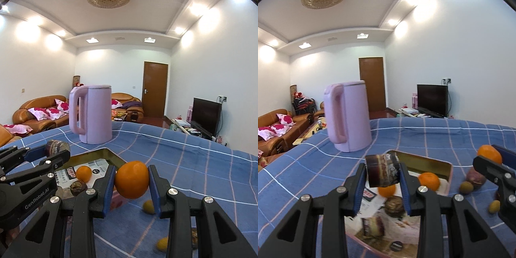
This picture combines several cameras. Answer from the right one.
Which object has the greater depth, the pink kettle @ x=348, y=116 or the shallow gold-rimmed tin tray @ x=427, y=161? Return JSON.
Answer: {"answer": "pink kettle"}
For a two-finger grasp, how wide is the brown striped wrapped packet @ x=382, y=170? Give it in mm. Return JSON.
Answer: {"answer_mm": 28}
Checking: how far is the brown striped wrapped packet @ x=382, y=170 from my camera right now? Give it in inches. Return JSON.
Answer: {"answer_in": 4.0}
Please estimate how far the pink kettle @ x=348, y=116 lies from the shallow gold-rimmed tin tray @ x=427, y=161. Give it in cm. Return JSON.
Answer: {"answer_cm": 23.9}
